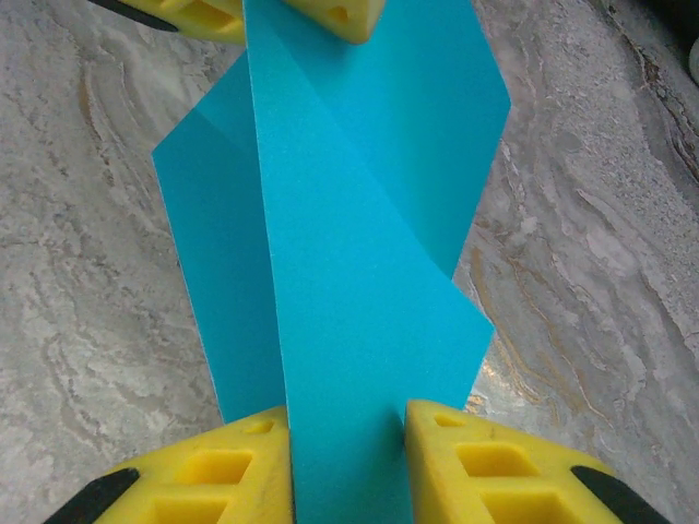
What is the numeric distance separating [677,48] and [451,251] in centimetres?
21.0

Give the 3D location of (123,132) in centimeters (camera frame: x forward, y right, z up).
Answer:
(12.4, -6.7, 3.8)

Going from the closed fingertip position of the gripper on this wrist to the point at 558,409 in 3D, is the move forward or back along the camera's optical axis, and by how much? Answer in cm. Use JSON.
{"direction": "forward", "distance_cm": 4.0}

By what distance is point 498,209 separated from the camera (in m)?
0.15

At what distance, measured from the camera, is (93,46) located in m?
0.13

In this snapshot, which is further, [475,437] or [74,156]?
[74,156]

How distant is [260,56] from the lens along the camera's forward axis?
0.08m

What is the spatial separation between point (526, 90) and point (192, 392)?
0.18 meters

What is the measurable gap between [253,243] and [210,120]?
0.04 metres

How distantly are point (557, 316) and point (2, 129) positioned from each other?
0.581 feet

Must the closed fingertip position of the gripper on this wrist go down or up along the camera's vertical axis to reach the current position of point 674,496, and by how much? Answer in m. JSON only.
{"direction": "down", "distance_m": 0.039}

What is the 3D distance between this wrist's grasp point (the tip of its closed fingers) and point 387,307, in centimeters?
2.6

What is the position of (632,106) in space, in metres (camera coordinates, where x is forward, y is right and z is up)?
(0.203, 0.136, 0.075)

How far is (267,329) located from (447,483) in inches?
2.47

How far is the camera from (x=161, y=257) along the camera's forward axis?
0.12 m

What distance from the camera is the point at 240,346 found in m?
0.11

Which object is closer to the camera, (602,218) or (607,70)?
(602,218)

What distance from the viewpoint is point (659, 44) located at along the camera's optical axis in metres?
0.23

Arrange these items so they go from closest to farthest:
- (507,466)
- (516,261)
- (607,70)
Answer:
(507,466) → (516,261) → (607,70)

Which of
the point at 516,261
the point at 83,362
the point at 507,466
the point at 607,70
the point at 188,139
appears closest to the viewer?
the point at 507,466

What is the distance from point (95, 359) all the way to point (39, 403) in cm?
1.4

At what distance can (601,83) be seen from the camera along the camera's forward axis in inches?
7.96

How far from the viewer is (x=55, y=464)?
93 millimetres

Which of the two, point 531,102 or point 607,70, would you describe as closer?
point 531,102

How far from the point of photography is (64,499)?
9.1cm

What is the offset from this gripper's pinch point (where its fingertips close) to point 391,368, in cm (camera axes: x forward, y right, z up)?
(0.0, 0.8, 1.2)

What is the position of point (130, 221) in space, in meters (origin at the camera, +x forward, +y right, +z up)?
(0.116, -0.060, 0.011)
